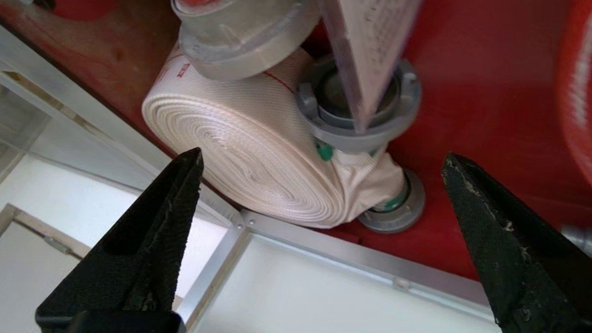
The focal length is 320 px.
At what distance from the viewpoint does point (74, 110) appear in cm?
27.6

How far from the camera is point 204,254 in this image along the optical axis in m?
0.593

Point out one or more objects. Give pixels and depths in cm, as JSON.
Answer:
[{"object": "white rolled hose", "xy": [257, 154], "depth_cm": 33.1}]

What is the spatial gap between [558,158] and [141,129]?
452mm

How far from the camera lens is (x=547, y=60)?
0.843 ft

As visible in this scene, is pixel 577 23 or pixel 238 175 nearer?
pixel 577 23

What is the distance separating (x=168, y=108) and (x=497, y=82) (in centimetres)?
30.0

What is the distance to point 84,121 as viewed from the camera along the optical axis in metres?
0.288

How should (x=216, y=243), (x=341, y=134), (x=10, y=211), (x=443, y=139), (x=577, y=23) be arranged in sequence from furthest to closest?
(x=10, y=211) > (x=216, y=243) > (x=443, y=139) > (x=341, y=134) > (x=577, y=23)

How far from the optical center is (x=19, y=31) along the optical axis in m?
0.244

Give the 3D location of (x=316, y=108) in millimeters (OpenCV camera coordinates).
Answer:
(17, -49, 276)

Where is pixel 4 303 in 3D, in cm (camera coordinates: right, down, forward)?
(-67.8, 32.0, 75.3)

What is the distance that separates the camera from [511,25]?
0.802 feet

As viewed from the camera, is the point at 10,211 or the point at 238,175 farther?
the point at 10,211

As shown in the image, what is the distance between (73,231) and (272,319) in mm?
571

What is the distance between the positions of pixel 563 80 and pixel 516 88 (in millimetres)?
170

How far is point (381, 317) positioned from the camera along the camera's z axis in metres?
0.401

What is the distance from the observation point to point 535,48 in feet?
0.829
